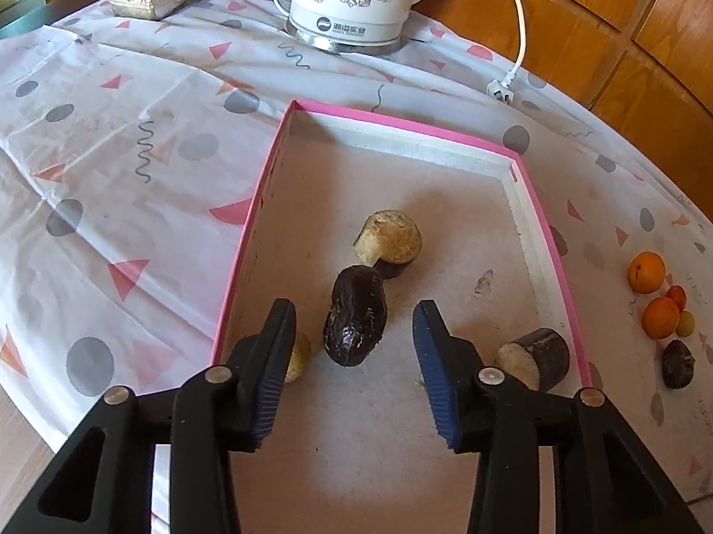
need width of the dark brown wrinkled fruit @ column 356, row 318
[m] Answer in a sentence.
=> To grasp the dark brown wrinkled fruit @ column 356, row 318, the gripper must open about 0.024 metres.
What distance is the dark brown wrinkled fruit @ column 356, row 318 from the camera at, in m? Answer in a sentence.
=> The dark brown wrinkled fruit @ column 356, row 318 appears at a camera distance of 0.136 metres.
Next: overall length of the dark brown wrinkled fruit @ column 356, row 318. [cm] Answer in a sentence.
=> The object referred to as the dark brown wrinkled fruit @ column 356, row 318 is roughly 4.4 centimetres long.
